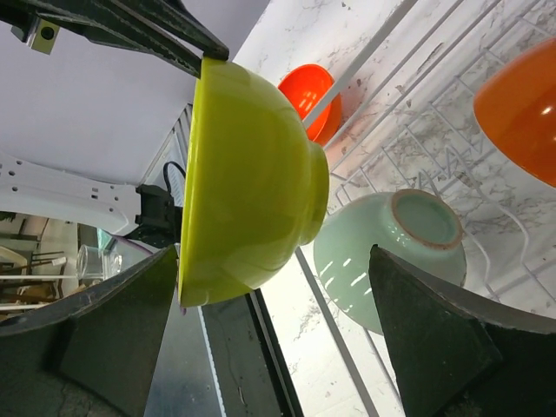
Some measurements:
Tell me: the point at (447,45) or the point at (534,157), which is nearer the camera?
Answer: The point at (534,157).
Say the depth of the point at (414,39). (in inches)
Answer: 14.4 in from the camera.
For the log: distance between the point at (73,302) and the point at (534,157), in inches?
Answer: Straight line: 8.5 in.
